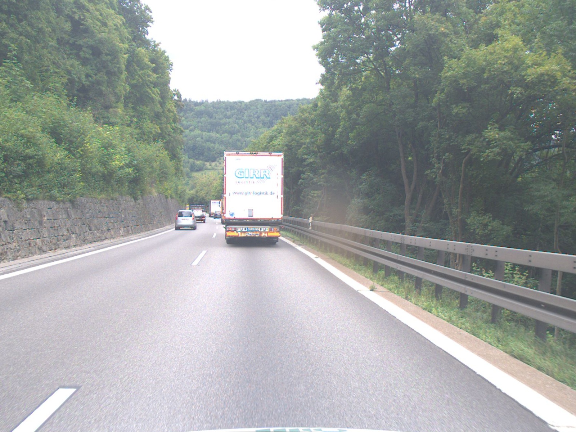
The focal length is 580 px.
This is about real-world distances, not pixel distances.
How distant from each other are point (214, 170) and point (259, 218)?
8.89 ft

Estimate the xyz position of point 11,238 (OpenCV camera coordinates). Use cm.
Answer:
(-788, 60, 1635)

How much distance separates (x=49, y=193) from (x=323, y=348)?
17.1m

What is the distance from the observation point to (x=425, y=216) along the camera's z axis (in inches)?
1105

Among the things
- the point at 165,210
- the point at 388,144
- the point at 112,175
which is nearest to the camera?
the point at 112,175

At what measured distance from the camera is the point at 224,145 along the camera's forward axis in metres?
24.0

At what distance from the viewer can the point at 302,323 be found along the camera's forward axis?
26.8 ft

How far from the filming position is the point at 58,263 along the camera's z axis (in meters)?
16.2

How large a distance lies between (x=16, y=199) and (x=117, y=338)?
12.2 m

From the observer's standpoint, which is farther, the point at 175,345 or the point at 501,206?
the point at 501,206

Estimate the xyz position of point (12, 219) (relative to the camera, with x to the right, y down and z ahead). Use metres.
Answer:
(-8.04, 0.10, 16.74)

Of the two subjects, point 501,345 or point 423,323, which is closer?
point 501,345

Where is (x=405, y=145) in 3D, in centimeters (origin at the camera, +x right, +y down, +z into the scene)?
(678, -389, 3388)

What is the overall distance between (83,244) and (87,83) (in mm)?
35977

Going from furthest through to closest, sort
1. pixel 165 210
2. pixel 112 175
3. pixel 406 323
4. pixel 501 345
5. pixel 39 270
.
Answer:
pixel 165 210
pixel 112 175
pixel 39 270
pixel 406 323
pixel 501 345

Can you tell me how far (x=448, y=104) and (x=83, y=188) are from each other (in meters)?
16.0

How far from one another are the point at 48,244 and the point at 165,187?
146ft

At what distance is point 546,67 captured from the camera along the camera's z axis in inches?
579

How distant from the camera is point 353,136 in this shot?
3339 cm

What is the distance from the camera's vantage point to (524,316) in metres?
7.89

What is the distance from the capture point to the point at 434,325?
838 cm

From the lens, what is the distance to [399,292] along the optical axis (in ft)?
40.1

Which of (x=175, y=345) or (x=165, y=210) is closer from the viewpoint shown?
(x=175, y=345)
